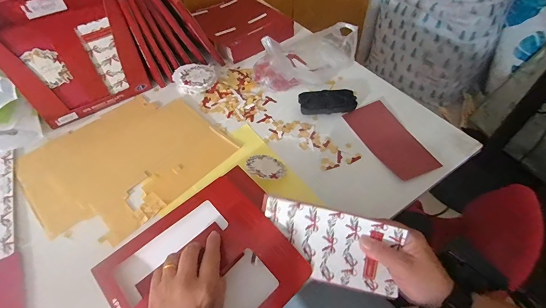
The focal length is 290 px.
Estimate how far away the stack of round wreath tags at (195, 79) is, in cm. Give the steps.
Opposite edges: (171, 77), (218, 77)
Actual size ≈ 9.9 cm
Apparent size = 218 - 171 = 47 px
Depth = focal length · actual size / apparent size = 290 · 9.9 / 47 = 61.1 cm
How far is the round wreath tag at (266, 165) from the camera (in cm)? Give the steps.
Opposite edges: (245, 165), (286, 169)
Actual size ≈ 6.9 cm
Apparent size = √((286 - 245)² + (169 - 165)²) = 41 px
Depth = focal length · actual size / apparent size = 290 · 6.9 / 41 = 48.8 cm
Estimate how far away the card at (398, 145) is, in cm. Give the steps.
Opposite edges: (358, 107), (422, 175)
Actual size ≈ 17.4 cm
Apparent size = √((422 - 358)² + (175 - 107)²) = 93 px
Depth = focal length · actual size / apparent size = 290 · 17.4 / 93 = 54.3 cm
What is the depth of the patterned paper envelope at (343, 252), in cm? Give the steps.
Opposite edges: (261, 208), (404, 242)
Actual size ≈ 18.5 cm
Apparent size = √((404 - 261)² + (242 - 208)²) = 147 px
Depth = focal length · actual size / apparent size = 290 · 18.5 / 147 = 36.5 cm
